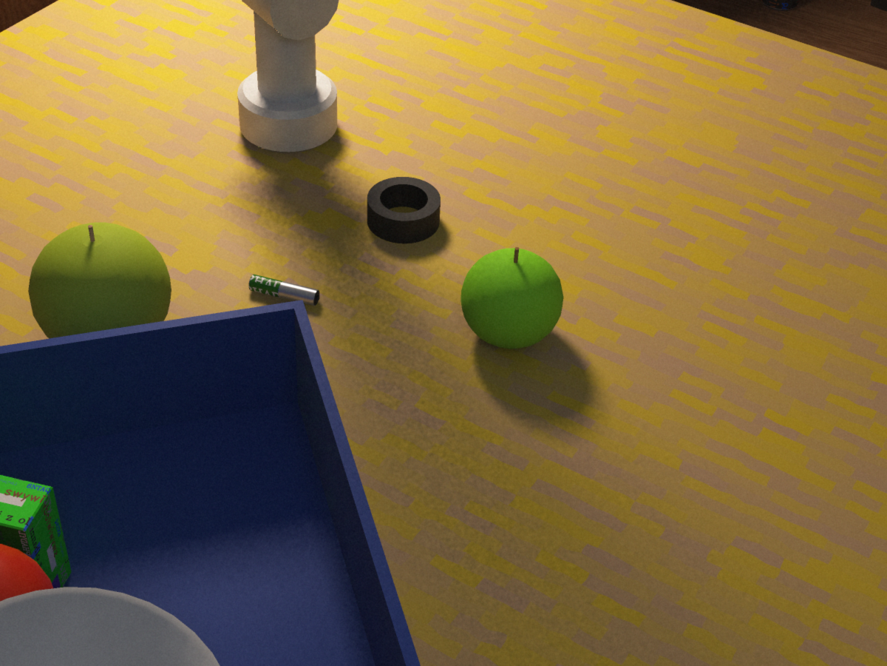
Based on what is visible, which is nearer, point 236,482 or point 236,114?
point 236,482

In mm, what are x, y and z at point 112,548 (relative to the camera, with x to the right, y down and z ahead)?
(-171, 111, 711)

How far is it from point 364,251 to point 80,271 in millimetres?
203

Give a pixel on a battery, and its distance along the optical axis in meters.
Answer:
(284, 289), 0.859 meters

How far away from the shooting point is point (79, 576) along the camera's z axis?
0.697 metres

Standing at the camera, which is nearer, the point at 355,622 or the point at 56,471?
the point at 355,622

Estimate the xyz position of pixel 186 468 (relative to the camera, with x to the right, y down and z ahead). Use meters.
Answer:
(-0.140, 0.074, 0.754)

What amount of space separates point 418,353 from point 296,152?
22.2 centimetres

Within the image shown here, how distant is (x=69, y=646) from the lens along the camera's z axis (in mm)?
596

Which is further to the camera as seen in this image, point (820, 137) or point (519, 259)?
point (820, 137)

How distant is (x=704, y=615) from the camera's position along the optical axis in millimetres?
699

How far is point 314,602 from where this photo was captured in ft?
2.268

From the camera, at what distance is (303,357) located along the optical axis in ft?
2.433

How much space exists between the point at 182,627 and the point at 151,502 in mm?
147

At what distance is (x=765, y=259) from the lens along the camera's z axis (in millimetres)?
917

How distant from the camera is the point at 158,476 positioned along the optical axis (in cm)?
74.9

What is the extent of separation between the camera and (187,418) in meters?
0.779

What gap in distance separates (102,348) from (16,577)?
0.158m
